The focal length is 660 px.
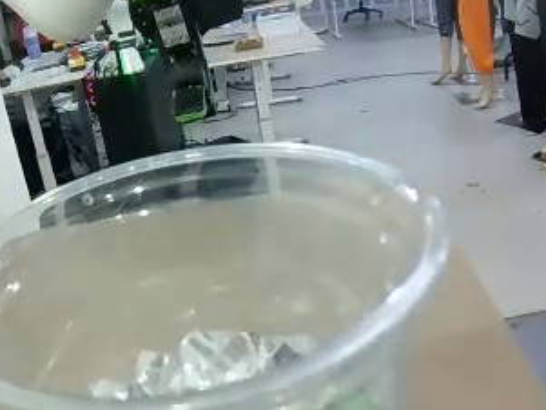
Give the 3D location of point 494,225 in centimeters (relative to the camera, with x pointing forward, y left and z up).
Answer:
(260.6, -90.6, -8.3)

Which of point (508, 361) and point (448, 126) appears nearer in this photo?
point (508, 361)

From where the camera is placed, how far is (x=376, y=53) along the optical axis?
543.7cm

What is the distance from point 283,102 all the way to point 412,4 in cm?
178.1

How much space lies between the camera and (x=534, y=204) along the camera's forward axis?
2.71 meters

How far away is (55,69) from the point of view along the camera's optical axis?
113.59 inches

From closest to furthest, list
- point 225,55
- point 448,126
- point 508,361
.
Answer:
1. point 508,361
2. point 225,55
3. point 448,126

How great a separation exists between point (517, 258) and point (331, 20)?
3813mm

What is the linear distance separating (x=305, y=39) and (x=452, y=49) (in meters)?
1.96

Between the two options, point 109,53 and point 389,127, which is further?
point 389,127

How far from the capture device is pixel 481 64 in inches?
156.17

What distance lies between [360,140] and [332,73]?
1.55 metres

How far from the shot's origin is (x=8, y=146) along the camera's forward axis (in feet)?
6.29

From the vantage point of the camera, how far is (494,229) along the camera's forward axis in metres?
2.57

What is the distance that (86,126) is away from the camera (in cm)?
349.7

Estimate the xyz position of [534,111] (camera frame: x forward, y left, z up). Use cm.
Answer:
(346.1, -145.7, 50.6)

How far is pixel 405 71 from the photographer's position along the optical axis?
5.04 metres

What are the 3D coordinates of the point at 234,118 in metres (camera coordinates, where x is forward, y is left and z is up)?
(4.191, 0.235, 0.549)

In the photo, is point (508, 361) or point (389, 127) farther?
point (389, 127)

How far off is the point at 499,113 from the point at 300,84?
1746 mm

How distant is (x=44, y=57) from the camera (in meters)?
3.22

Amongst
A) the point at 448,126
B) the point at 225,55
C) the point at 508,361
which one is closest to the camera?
the point at 508,361

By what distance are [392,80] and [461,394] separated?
4673 millimetres
